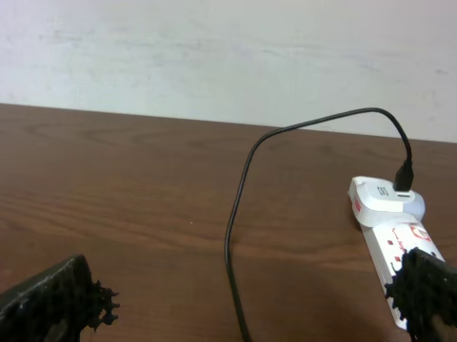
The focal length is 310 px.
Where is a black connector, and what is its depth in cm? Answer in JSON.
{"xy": [403, 181], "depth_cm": 33.2}
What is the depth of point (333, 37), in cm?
52.6
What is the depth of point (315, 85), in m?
0.570
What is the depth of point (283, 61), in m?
0.554
